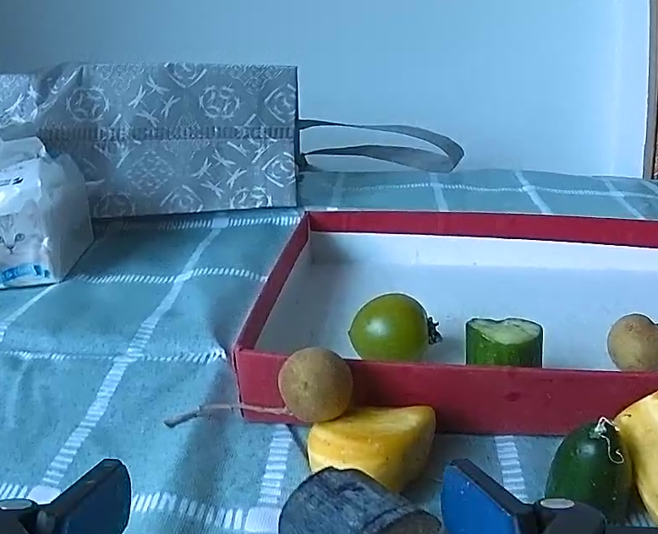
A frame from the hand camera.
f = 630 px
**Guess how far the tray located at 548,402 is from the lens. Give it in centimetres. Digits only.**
23

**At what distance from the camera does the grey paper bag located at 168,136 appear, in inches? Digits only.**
20

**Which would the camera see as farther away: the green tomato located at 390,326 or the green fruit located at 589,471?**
green tomato

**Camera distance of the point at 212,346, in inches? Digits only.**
12

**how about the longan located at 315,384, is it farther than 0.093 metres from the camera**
yes

